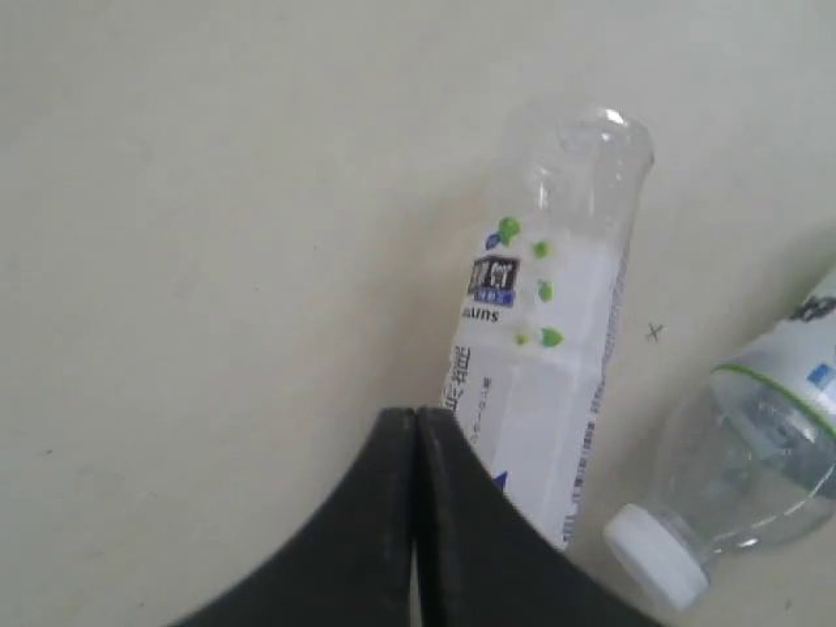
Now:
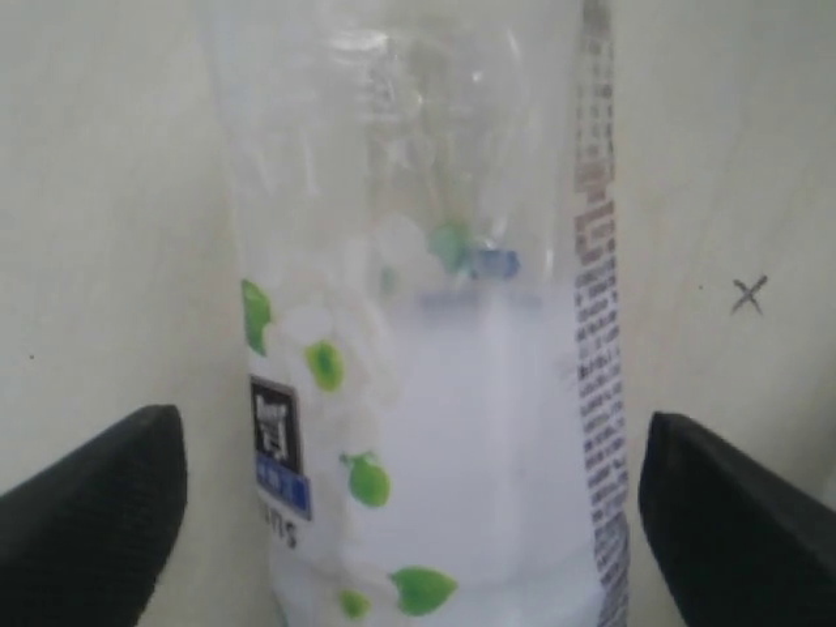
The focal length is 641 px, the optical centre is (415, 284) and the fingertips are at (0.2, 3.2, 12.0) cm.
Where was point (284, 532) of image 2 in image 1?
[489, 317]
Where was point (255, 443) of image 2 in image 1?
[482, 284]
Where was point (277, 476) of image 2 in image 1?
[494, 294]
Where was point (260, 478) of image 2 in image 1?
[479, 298]
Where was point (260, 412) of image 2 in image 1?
[494, 269]
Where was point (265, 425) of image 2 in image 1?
[494, 274]
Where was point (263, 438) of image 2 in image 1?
[490, 280]
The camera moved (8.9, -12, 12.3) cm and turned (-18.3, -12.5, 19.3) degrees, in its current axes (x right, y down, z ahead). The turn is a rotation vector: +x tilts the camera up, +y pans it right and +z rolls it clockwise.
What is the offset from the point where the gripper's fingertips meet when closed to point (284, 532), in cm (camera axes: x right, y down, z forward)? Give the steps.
Same point in image 1: (489, 317)
Lens distortion: small
Without the rotation = (489, 317) rotated by (18.3, 12.5, -19.3) degrees = (613, 53)
Parallax in y = 53 - 532 = -479 px
Pixels from centre = 53 - 284 = -231 px
Depth = (focal length · move down - pixels from centre · move ahead) / parallax = (641 · (-12) - (-231) · 12.3) / (-479) = (-7692 - (-2841.3)) / (-479) = -4850.7 / (-479) = 10.1 cm
Right of the camera = (x - centre x) · depth / focal length = (284 - 415) · 10.1 / 641 = -2.1 cm
Down from the camera = (y - centre y) · depth / focal length = (532 - 284) · 10.1 / 641 = 3.9 cm
From the fingertips = (right, down, depth) - fingertips = (-2.1, 3.9, 10.1) - (0.2, 3.2, 12.0) = (-2.3, 0.7, -1.9) cm
If I closed now, would that point be between the fingertips? maybe
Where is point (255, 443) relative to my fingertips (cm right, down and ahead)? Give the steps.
Same point in image 1: (482, 284)
Lens distortion: small
Without the rotation = (482, 284) rotated by (18.3, 12.5, -19.3) degrees = (595, 19)
Parallax in y = 19 - 443 = -424 px
Pixels from centre = 19 - 284 = -265 px
Depth = (focal length · move down - pixels from centre · move ahead) / parallax = (641 · (-12) - (-265) · 12.3) / (-424) = (-7692 - (-3259.5)) / (-424) = -4432.5 / (-424) = 10.5 cm
Right of the camera = (x - centre x) · depth / focal length = (255 - 415) · 10.5 / 641 = -2.6 cm
Down from the camera = (y - centre y) · depth / focal length = (443 - 284) · 10.5 / 641 = 2.6 cm
From the fingertips = (right, down, depth) - fingertips = (-2.6, 2.6, 10.5) - (0.2, 3.2, 12.0) = (-2.8, -0.6, -1.5) cm
If I closed now, would that point be between the fingertips? maybe
